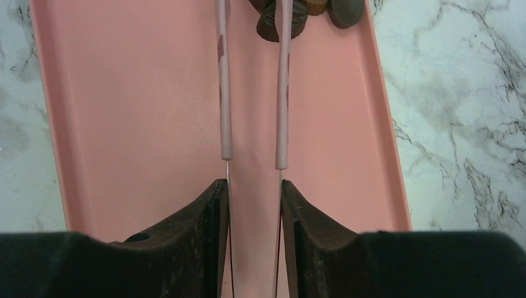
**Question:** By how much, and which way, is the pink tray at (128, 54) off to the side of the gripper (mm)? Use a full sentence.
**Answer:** The side-to-side move that centers the gripper on the pink tray at (128, 54) is 86 millimetres left.

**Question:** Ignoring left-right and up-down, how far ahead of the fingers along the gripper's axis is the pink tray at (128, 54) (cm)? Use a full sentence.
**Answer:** Ignoring sideways offset, the pink tray at (128, 54) is ahead of the fingertips along the gripper's pointing direction by 8.3 centimetres.

